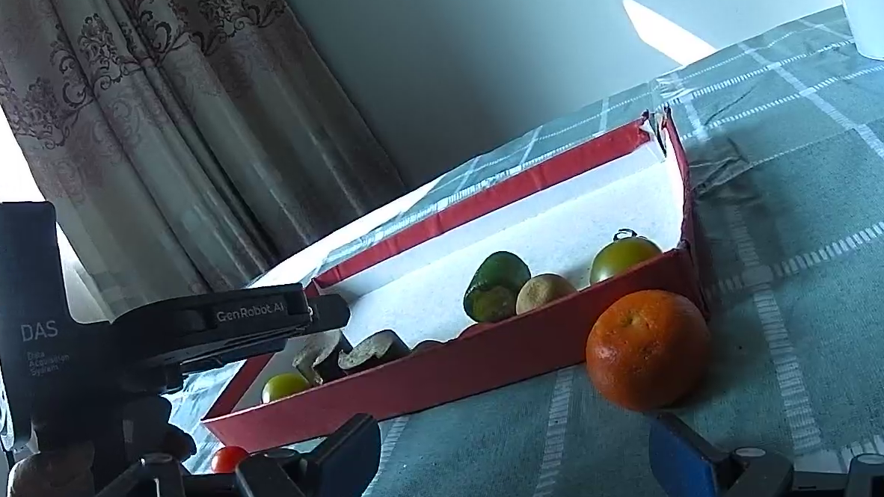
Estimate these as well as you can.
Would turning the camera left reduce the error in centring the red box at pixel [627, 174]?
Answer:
no
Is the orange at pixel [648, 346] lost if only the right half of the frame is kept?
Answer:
no
